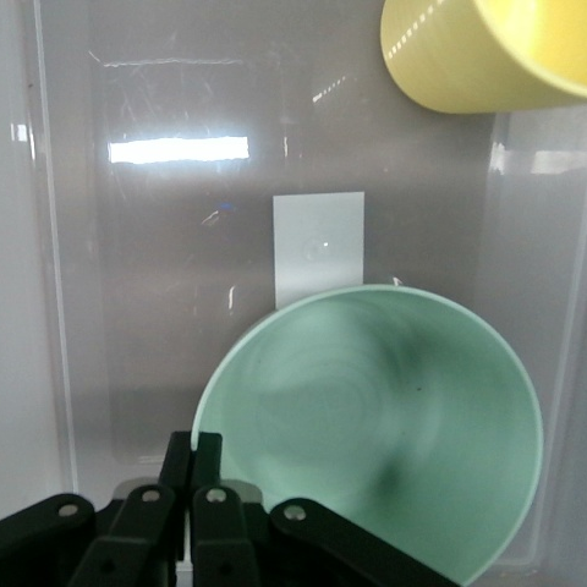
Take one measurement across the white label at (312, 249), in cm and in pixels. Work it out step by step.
True size: about 3.5 cm
Endpoints: (274, 250), (364, 249)
Size in the image = sqrt((364 - 274)^2 + (250 - 249)^2) = 90 px
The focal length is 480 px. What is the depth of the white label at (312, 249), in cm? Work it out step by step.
Depth = focal length * true size / size in the image = 480 * 3.5 / 90 = 18.7 cm
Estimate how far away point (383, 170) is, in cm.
18.0
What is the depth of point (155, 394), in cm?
20.1
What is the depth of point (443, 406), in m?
0.186
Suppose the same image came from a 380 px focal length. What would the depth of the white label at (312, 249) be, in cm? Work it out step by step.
Depth = focal length * true size / size in the image = 380 * 3.5 / 90 = 14.8 cm
